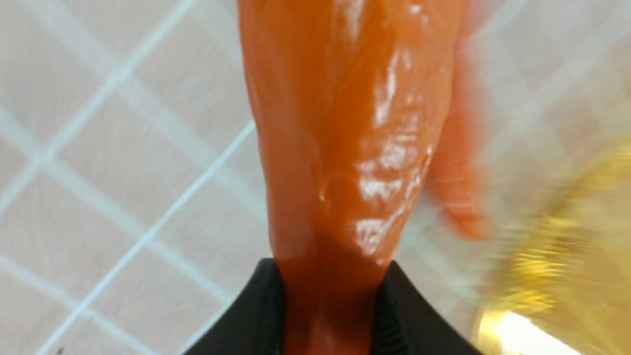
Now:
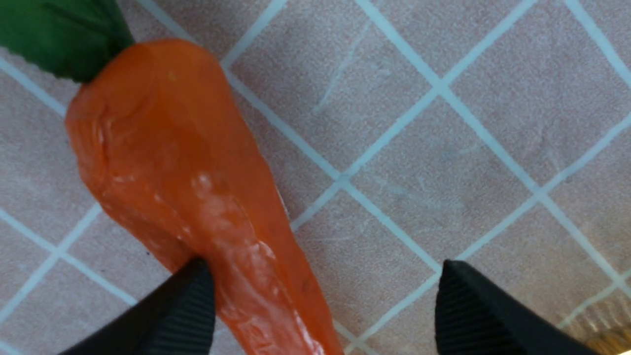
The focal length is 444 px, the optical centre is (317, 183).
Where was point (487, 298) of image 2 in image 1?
on the gripper
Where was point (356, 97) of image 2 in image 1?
out of view
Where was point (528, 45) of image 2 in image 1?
out of view
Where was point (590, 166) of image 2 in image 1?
out of view
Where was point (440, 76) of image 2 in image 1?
out of view
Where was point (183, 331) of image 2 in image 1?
on the gripper
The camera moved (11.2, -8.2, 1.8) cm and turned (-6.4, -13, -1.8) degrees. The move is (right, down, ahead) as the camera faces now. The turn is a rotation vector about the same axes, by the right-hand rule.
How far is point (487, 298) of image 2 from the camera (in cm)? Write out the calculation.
Same point in image 1: it moves with the camera, so can't triangulate
Depth by eye ≈ 9.4 cm
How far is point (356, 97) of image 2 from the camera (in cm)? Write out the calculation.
Same point in image 1: out of view, so can't triangulate
Depth by eye ≈ 12.7 cm
